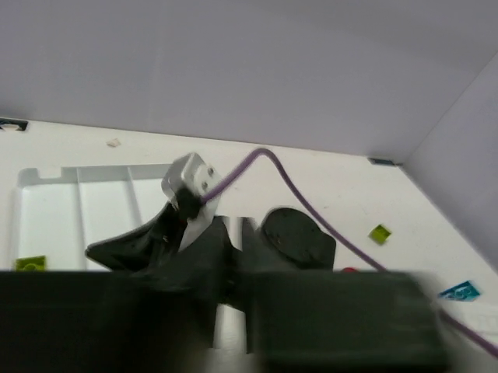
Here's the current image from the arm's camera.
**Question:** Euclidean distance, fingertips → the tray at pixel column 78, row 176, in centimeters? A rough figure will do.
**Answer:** about 44 cm

